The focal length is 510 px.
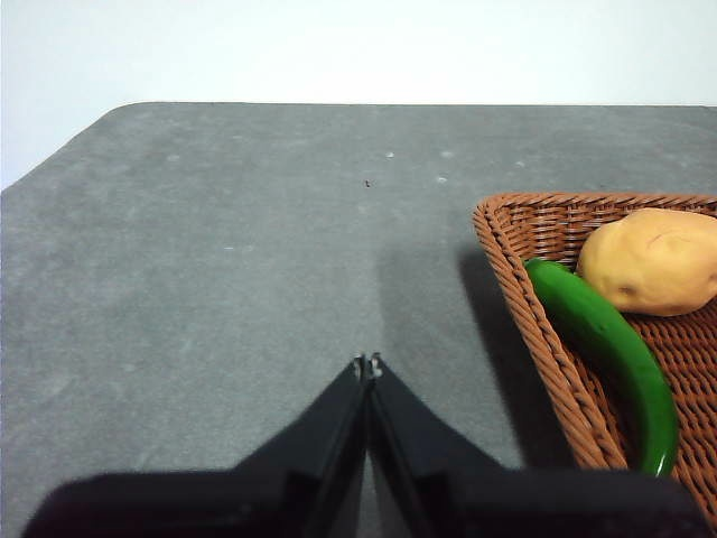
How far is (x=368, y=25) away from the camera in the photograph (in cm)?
65.7

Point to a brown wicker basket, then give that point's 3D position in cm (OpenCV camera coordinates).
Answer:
(515, 270), at (7.8, 0.1, 26.7)

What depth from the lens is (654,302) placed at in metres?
0.290

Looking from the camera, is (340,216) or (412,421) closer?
(412,421)

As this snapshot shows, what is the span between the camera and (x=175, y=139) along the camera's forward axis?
1.947ft

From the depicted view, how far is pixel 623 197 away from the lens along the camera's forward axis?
13.64 inches

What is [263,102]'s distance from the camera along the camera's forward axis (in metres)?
0.713

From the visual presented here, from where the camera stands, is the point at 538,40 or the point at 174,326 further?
the point at 538,40

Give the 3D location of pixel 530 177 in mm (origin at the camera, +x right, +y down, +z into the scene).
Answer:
(168, -94, 523)

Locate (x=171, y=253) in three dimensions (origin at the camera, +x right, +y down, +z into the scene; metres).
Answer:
(-0.149, -0.012, 0.389)

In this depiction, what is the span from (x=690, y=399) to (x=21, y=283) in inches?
16.47

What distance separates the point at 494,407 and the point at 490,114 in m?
0.515

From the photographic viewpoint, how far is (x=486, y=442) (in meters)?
0.255

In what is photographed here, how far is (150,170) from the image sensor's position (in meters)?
0.514

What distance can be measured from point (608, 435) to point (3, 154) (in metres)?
0.820

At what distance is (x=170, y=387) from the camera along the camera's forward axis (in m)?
0.280

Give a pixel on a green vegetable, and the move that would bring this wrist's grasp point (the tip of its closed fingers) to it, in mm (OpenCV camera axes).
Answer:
(610, 348), offset (123, 13, 125)

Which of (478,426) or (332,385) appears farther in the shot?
(478,426)

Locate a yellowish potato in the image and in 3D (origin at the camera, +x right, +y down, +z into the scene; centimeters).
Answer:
(651, 260), at (15.7, -0.5, 28.3)

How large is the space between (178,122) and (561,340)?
545 mm
